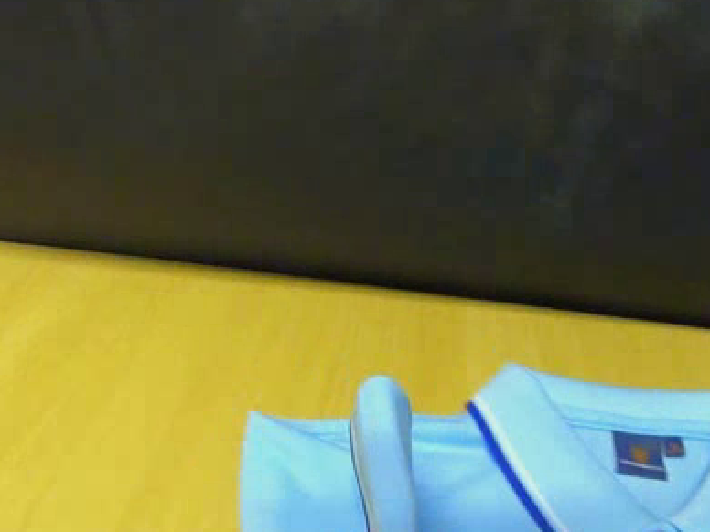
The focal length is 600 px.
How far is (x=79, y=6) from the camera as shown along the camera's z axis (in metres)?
0.248

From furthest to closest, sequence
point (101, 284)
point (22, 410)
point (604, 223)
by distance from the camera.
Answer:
point (101, 284), point (604, 223), point (22, 410)

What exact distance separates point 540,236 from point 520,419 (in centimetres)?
12.4

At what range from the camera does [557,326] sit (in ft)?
1.040

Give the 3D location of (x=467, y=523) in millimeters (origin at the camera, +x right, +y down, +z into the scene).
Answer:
(41, 108, 194)

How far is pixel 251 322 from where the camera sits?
0.302 meters

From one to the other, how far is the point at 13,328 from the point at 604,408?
0.311m

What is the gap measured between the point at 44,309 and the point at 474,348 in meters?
0.242

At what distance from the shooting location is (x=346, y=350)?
0.941ft

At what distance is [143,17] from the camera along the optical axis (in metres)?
0.251

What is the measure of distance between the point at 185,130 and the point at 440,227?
5.78 inches

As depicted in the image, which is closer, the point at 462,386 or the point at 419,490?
the point at 419,490

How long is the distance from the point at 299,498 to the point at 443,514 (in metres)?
0.055

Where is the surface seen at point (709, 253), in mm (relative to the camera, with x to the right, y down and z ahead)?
(204, -13, 295)

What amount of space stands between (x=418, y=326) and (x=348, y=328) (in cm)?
3.7

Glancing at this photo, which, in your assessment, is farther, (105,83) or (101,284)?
(101,284)

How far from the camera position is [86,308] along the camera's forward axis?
0.307m

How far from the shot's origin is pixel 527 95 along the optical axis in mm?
259

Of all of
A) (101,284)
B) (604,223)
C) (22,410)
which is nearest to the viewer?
(22,410)

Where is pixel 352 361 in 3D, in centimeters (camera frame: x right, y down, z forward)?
(-0.2, 5.2, 27.9)

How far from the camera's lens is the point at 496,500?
0.203 metres

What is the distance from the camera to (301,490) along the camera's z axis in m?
0.196

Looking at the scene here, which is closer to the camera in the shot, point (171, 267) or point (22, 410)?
point (22, 410)
